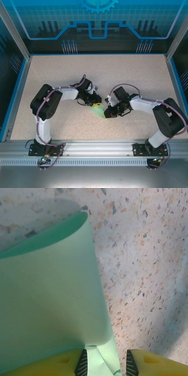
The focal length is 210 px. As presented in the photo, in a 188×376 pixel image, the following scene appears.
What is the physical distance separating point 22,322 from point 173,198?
0.094 meters

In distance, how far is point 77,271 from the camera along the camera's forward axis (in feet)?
0.241

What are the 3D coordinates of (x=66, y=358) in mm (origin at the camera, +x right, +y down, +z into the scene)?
(-10, 28, 78)

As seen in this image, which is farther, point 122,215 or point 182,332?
point 182,332

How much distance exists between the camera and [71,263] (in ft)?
0.229

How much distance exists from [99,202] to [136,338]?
0.297 ft

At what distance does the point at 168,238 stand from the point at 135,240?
0.108 ft

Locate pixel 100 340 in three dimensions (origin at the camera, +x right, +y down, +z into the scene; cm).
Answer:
(0.3, 2.8, 9.9)

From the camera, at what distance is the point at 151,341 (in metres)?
0.153

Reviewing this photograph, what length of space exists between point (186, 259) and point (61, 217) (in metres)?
0.113

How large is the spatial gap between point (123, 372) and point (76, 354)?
0.227 feet

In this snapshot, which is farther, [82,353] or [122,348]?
[122,348]

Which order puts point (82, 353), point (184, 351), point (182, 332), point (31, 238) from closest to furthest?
point (31, 238) < point (82, 353) < point (182, 332) < point (184, 351)

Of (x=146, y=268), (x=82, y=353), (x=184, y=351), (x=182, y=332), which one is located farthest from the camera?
(x=184, y=351)

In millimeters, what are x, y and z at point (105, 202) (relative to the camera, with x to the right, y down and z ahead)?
(4, -29, 75)

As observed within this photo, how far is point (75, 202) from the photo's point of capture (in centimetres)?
6.6

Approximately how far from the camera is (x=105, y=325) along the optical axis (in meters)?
0.099

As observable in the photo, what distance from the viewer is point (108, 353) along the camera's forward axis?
109mm

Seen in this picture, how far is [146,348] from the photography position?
0.495ft

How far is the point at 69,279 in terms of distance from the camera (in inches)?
2.85

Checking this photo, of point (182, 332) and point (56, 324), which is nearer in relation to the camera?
point (56, 324)

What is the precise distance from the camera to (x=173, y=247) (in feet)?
0.414
